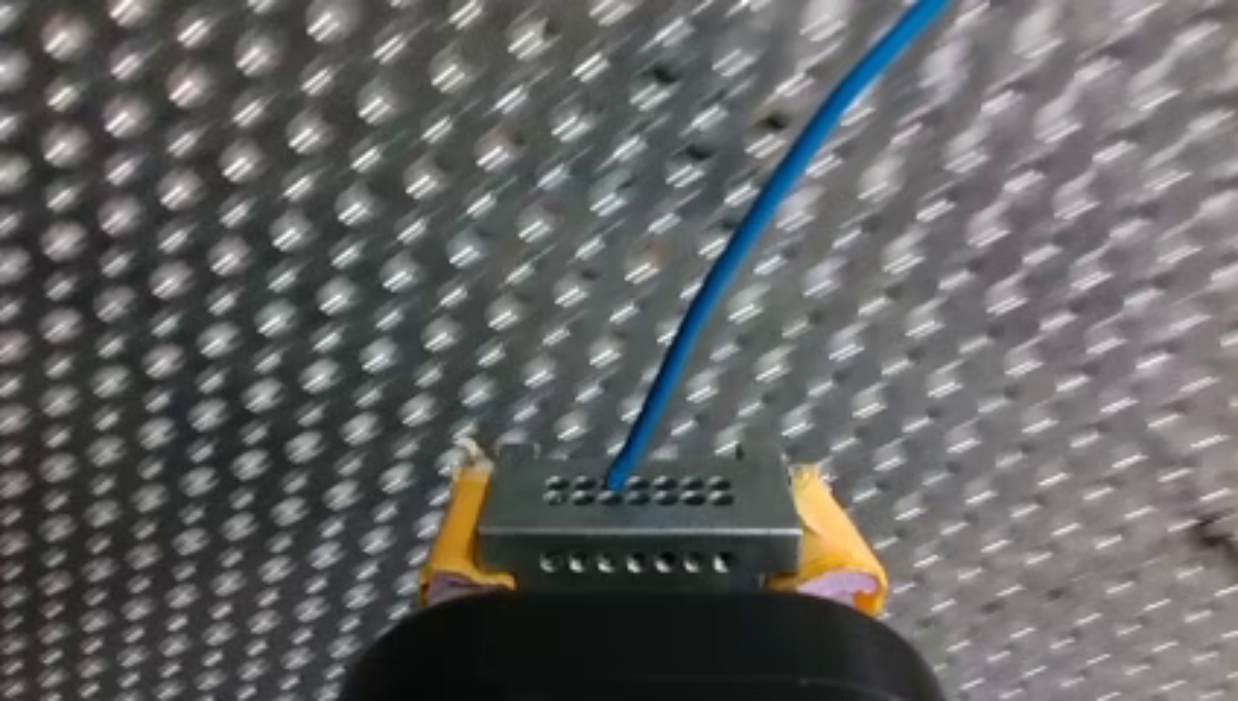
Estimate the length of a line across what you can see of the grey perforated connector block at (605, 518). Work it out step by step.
Physical span ~ 4.0 cm
Edges: (480, 518), (795, 518)
Span in pixels = 795 - 480 = 315 px
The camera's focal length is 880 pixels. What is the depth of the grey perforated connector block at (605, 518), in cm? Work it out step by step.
Distance = focal length * physical span / span in pixels = 880 * 4.0 / 315 = 11.2 cm
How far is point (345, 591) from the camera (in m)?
0.29
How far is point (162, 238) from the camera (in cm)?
22.8
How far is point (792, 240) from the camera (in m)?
0.21
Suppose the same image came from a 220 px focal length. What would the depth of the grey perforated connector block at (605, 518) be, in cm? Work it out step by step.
Distance = focal length * physical span / span in pixels = 220 * 4.0 / 315 = 2.8 cm
